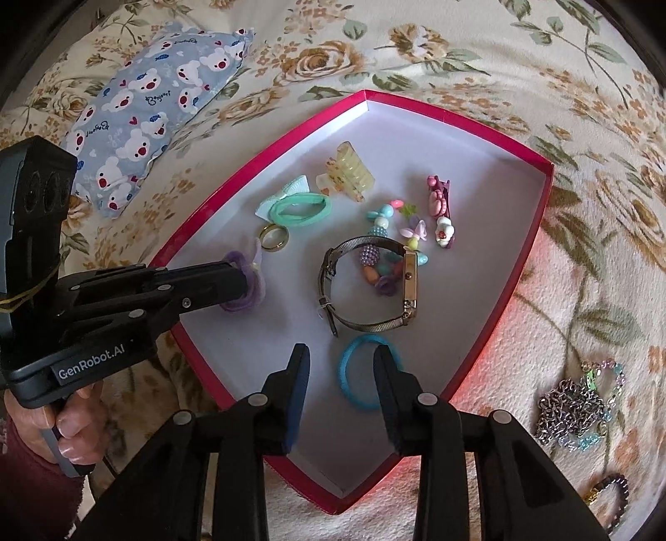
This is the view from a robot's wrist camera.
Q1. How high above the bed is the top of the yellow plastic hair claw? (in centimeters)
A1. 3.9

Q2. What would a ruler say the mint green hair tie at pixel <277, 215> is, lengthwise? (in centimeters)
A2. 4.5

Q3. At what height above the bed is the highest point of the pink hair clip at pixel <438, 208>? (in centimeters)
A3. 2.0

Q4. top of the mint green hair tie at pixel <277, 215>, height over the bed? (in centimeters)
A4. 2.6

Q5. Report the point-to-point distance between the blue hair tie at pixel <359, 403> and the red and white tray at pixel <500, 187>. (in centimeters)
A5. 19.0

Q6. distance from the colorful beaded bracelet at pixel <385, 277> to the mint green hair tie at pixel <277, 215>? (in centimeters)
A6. 8.8

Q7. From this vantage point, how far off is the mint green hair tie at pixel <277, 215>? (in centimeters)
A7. 17.5

